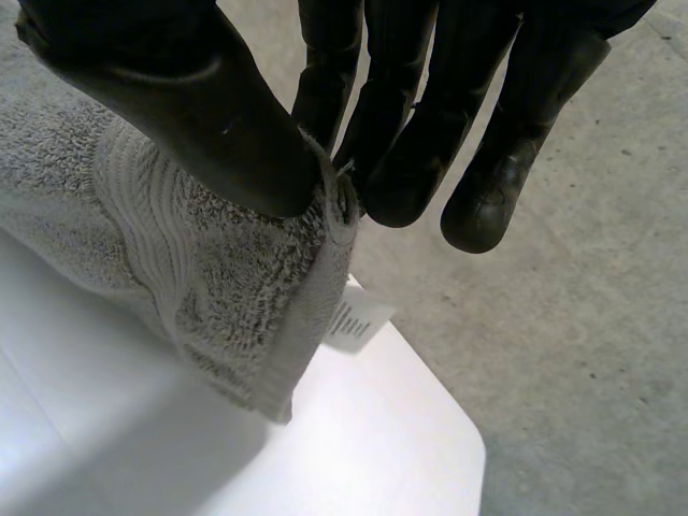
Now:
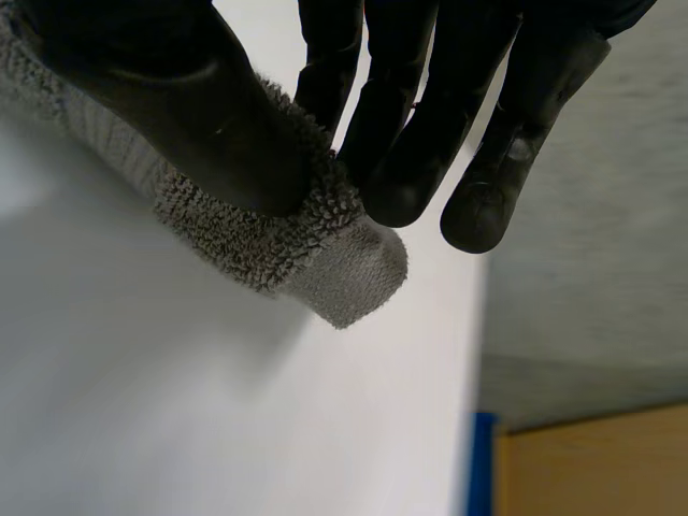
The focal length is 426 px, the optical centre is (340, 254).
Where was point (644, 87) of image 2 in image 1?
[599, 371]
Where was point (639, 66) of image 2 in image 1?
[590, 355]
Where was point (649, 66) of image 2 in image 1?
[598, 356]
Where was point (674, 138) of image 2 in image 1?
[639, 413]
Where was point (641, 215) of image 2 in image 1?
[632, 481]
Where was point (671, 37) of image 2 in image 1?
[608, 337]
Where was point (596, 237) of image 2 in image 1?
[595, 499]
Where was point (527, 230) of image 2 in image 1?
[527, 487]
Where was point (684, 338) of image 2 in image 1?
out of view
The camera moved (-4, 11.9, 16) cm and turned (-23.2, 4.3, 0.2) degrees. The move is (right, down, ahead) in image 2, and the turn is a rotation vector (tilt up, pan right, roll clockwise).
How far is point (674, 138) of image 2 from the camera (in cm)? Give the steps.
Match in image 1: (639, 413)
Lens distortion: small
Without the rotation = (639, 413) rotated by (23.2, -4.3, -0.2) degrees = (578, 230)
Disparity in x = 578 − 674 = -96 px
Pixels from centre = 578 − 340 = 238 px
Depth = (focal length × move right − pixels from centre × move ahead) / disparity = (426 × (-4) − 238 × 16) / (-96) = (-1704 − 3808) / (-96) = -5512 / (-96) = 57.4 cm
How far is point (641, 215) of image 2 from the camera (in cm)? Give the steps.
Match in image 1: (632, 481)
Lens distortion: small
Without the rotation = (632, 481) rotated by (23.2, -4.3, -0.2) degrees = (559, 284)
Disparity in x = 559 − 641 = -82 px
Pixels from centre = 559 − 340 = 219 px
Depth = (focal length × move right − pixels from centre × move ahead) / disparity = (426 × (-4) − 219 × 16) / (-82) = (-1704 − 3504) / (-82) = -5208 / (-82) = 63.5 cm
